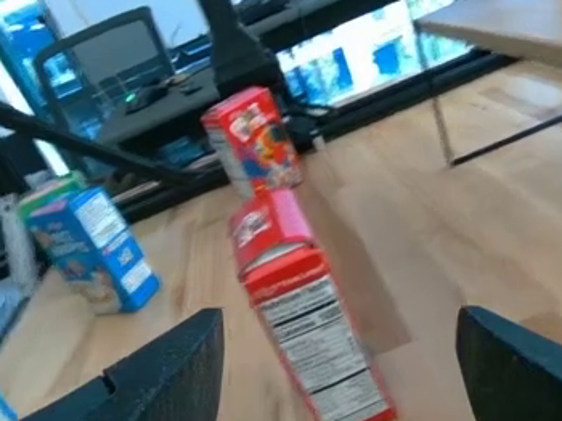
[request] Teleop check — nudging the hand 0.06 metres forward, would it still be short of the red box at 289,283? Answer yes or no.
[reply] Yes.
[request] Where does the blue cereal box at 79,227 sit laterally compared with the fingertips in m?
[reply] Left: 0.209 metres.
[request] how far forward along the approach axis is the blue cereal box at 79,227 relative to the finger tips
Answer in m.
[reply] 0.348 metres.
[request] Find the left/right offset of the red box at 289,283 relative to the tips of the gripper. Answer in m.
[reply] Left: 0.014 metres.
